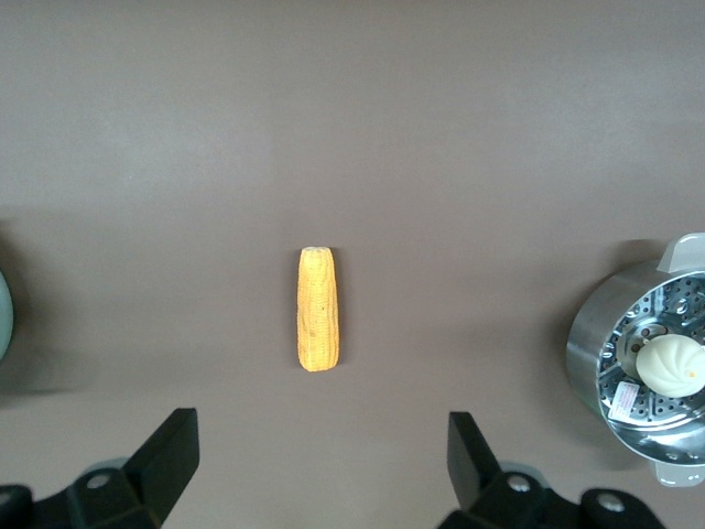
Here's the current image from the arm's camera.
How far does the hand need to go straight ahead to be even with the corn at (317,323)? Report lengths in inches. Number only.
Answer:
13.6
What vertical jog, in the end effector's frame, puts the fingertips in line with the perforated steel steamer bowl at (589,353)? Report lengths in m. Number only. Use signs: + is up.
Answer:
-0.081
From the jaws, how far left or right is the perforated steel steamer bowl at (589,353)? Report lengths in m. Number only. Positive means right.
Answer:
0.290
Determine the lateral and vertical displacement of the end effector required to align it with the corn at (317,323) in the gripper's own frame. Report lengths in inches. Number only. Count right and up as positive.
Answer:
-1.2, -1.9
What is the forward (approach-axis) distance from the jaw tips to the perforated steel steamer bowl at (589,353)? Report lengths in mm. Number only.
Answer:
324
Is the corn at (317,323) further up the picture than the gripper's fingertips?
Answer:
yes
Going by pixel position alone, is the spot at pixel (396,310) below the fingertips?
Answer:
no
